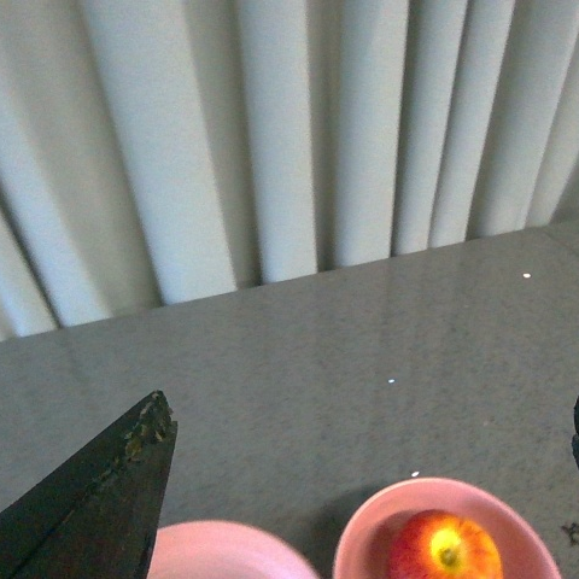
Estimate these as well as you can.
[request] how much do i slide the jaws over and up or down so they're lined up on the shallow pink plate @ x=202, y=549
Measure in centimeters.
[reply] left 9.1 centimeters and down 24.8 centimeters
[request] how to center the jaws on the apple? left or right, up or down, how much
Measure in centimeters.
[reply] right 6.3 centimeters and down 20.6 centimeters
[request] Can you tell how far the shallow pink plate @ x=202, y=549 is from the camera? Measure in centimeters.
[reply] 33.1 centimeters
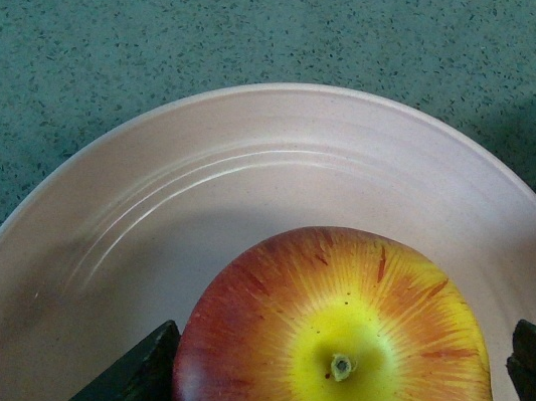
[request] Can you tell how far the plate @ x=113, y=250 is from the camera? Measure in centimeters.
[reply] 13.7 centimeters
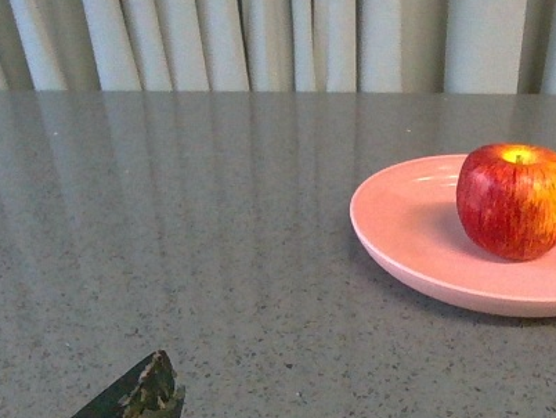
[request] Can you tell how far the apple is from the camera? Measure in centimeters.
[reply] 31.0 centimeters
